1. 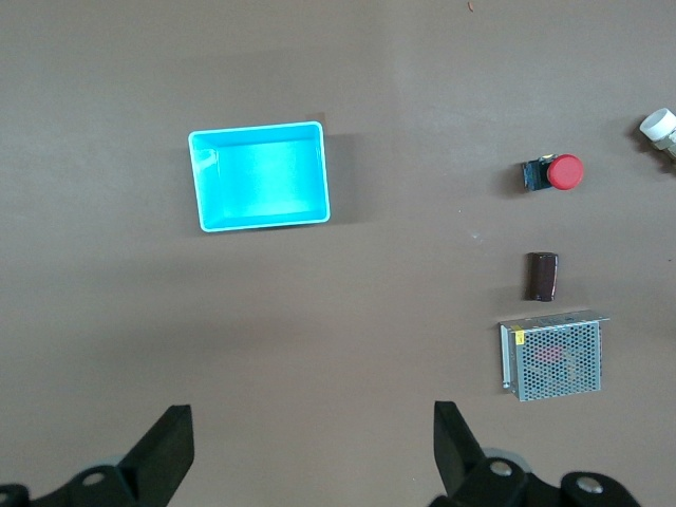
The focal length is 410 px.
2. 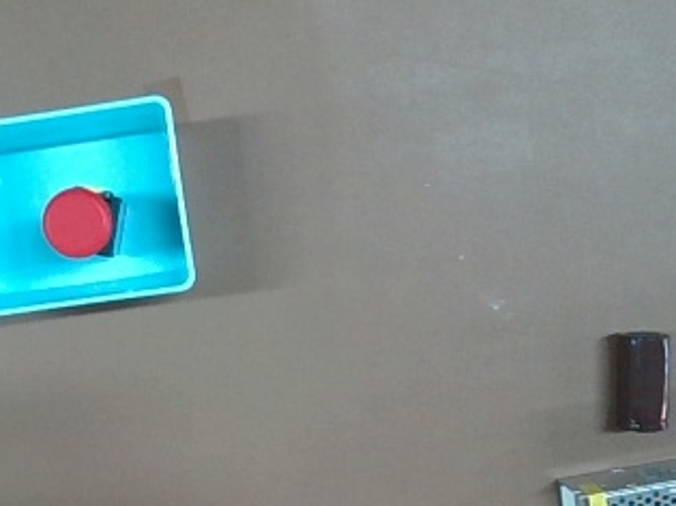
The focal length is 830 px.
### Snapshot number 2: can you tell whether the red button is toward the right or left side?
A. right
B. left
B

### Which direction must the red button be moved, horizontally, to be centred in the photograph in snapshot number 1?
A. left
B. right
A

